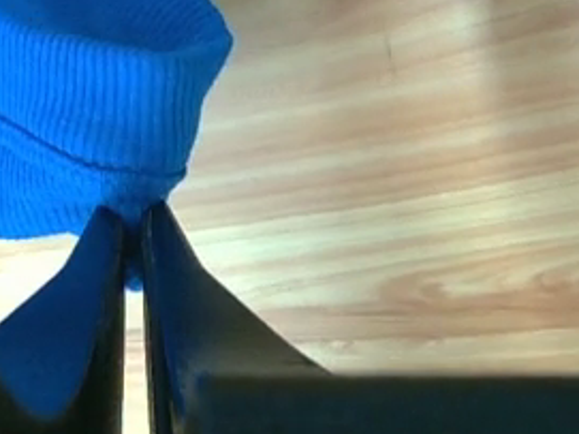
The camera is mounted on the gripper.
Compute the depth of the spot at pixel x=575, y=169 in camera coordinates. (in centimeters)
The spot at pixel x=575, y=169 sits about 21 cm away.
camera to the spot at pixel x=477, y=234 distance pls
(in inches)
9 in.
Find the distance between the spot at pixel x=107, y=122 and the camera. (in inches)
Maybe 6 in.
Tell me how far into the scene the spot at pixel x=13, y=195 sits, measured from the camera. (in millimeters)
I'd estimate 176 mm.
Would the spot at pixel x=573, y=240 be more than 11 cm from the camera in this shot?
Yes
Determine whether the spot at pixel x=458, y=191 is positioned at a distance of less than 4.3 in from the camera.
No
